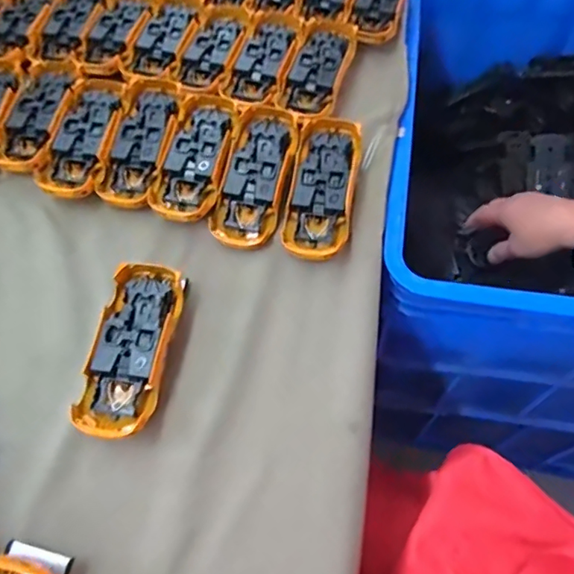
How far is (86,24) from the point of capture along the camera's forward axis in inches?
20.97

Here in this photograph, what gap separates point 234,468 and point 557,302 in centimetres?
29.1

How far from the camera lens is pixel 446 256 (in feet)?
2.08

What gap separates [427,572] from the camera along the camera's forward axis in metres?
0.42

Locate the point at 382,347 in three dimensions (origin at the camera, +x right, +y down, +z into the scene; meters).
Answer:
(0.106, 0.067, 0.559)

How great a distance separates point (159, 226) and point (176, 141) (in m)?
0.08

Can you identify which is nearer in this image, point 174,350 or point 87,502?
point 87,502

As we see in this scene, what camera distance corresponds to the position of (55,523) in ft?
1.09

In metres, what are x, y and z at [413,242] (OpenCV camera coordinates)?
(0.163, -0.057, 0.654)

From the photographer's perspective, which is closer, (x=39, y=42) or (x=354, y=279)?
(x=354, y=279)

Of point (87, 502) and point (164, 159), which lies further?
point (164, 159)

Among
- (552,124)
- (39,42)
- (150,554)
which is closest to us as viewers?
(150,554)

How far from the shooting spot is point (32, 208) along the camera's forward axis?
45.7cm

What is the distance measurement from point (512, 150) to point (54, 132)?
0.53 meters

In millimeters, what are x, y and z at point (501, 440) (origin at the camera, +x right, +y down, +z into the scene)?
(420, 300, 992)

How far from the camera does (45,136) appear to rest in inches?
18.56

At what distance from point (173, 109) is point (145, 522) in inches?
13.95

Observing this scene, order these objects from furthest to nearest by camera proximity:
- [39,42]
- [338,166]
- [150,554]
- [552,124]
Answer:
[552,124], [39,42], [338,166], [150,554]

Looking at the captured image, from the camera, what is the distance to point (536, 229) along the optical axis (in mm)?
489

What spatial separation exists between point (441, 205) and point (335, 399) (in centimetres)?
40.4

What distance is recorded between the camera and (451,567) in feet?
1.38

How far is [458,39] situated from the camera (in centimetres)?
70.5

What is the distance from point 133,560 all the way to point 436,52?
2.285ft
